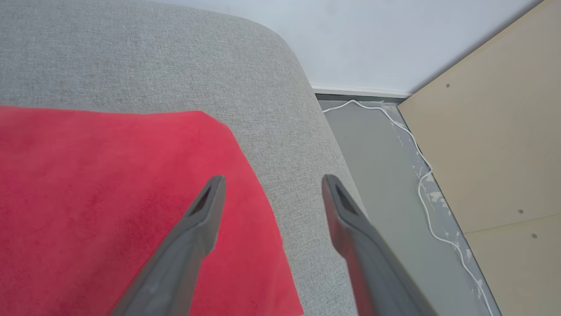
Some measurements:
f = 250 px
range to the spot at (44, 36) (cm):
19.6
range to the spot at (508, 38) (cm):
66.3
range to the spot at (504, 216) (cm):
69.5
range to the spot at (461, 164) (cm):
79.4
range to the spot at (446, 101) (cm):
83.0
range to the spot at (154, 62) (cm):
23.5
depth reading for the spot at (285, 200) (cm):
24.0
